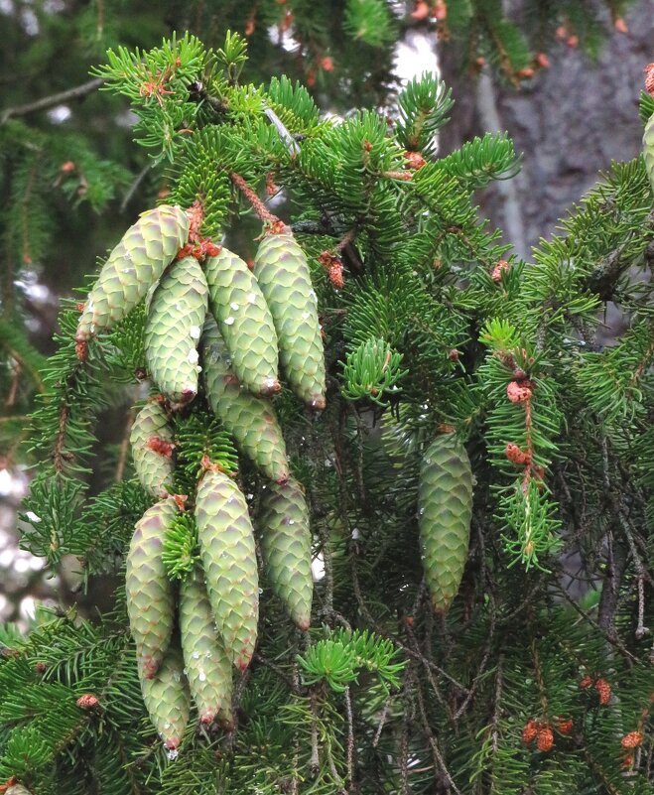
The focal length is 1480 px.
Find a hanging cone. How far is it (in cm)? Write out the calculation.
Pixel: (229, 563)
Opposite edges: (215, 471), (245, 668)
Size in the image = √((245 - 215)² + (668 - 471)²) = 199 px
True size ≈ 10.7 cm
Depth = focal length · true size / size in the image = 1480 · 10.7 / 199 = 79.6 cm
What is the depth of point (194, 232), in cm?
88.6
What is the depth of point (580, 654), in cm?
98.6
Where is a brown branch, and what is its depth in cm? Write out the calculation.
Pixel: (254, 199)
Opposite edges: (231, 173), (274, 223)
Size in the image = √((274 - 231)² + (223 - 173)²) = 66 px
True size ≈ 4.1 cm
Depth = focal length · true size / size in the image = 1480 · 4.1 / 66 = 91.9 cm
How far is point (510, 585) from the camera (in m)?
1.023
